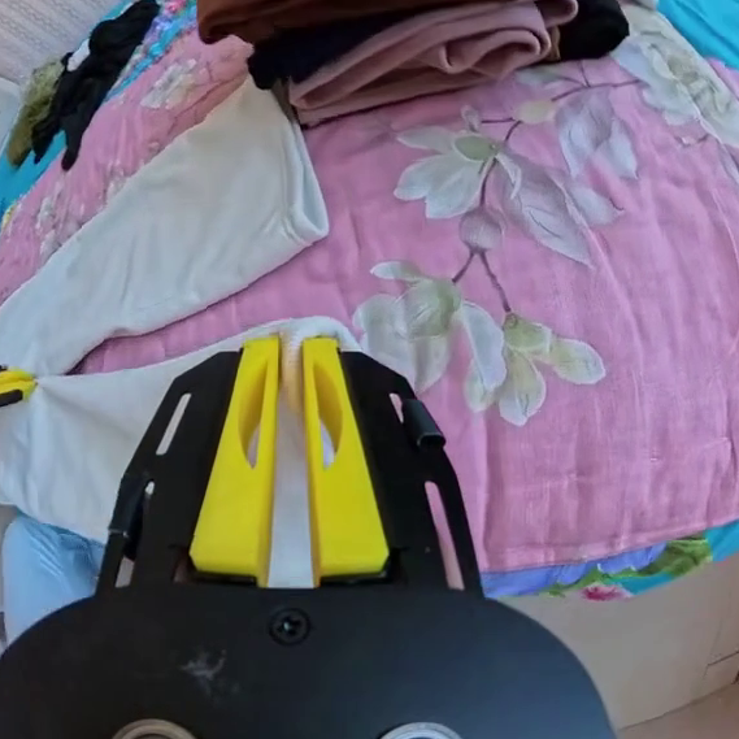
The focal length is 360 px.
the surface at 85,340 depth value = 34 centimetres.
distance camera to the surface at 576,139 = 21 centimetres.
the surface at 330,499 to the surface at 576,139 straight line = 28 centimetres.
